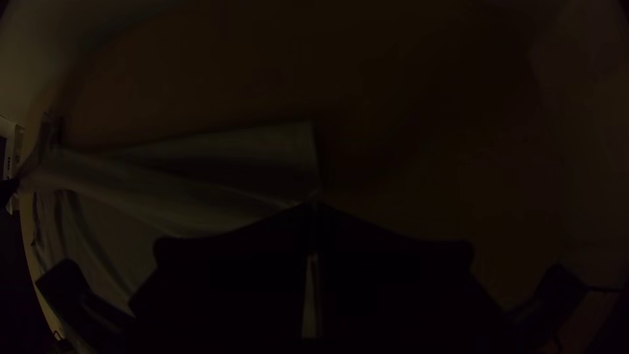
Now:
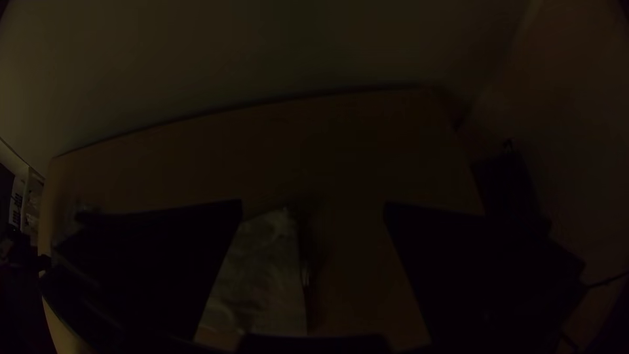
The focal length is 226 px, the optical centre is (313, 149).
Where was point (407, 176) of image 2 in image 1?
[490, 102]
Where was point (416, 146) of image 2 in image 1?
[496, 65]
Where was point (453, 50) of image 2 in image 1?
out of view
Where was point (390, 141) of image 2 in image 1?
[464, 49]
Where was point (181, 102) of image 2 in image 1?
out of view
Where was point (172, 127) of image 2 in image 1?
[143, 26]
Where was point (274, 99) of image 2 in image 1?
out of view
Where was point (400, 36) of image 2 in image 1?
out of view
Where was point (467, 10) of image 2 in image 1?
out of view
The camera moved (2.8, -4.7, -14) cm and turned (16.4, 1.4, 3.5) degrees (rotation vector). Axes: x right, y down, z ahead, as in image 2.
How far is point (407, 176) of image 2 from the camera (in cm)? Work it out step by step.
Match in image 1: (490, 102)
Lens distortion: too large to triangulate
Depth ≈ 32.2 cm
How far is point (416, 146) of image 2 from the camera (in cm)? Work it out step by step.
Match in image 1: (496, 65)
Lens distortion: too large to triangulate
Depth ≈ 34.6 cm
